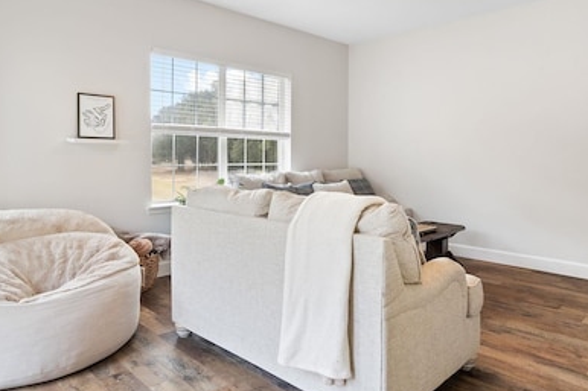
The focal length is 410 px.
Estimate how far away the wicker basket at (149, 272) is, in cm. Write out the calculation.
Edges: (150, 253), (150, 289)
True size ≈ 30.7 cm
Apparent size = 289 - 253 = 36 px
Distance = focal length * true size / apparent size = 410 * 30.7 / 36 = 349.6 cm
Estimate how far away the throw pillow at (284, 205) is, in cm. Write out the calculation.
Edges: (272, 192), (305, 200)
True size ≈ 16.7 cm
Apparent size = sqrt((305 - 272)^2 + (200 - 192)^2) = 34 px
Distance = focal length * true size / apparent size = 410 * 16.7 / 34 = 201.4 cm
